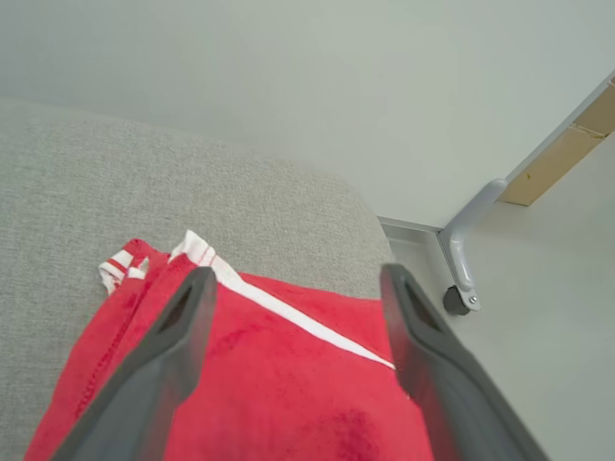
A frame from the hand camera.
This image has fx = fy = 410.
From where this photo was taken, how far away is the spot at (x=418, y=366)? Roughly is fine. Write numbers in words. Answer: Eight centimetres.
If I'm looking through this camera, how far away is the spot at (x=317, y=285)? Roughly is fine. Write numbers in words. Answer: Thirty-one centimetres.
In terms of distance from the camera, does the spot at (x=76, y=182) exceed the spot at (x=128, y=105)? Yes or no? Answer: No.
Give me the depth of the spot at (x=138, y=68). Roughly is fine. Write numbers in words. Answer: Fifty-seven centimetres.
Can you tell how far the spot at (x=184, y=89) is from the camera? Roughly is fine. Write numbers in words. Answer: Sixty centimetres.
Estimate the distance between the camera and the spot at (x=562, y=17). Roughly is fine. Write numbers in words. Answer: Sixty-two centimetres.
